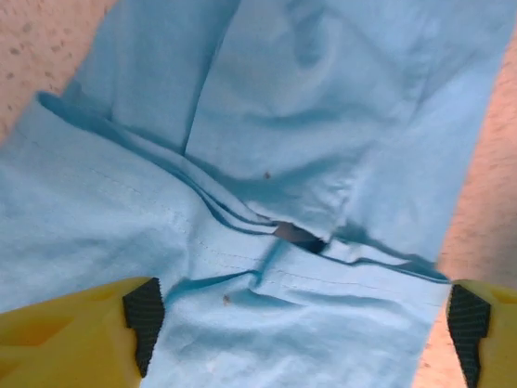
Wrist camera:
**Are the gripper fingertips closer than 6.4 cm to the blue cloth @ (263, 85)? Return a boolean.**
false

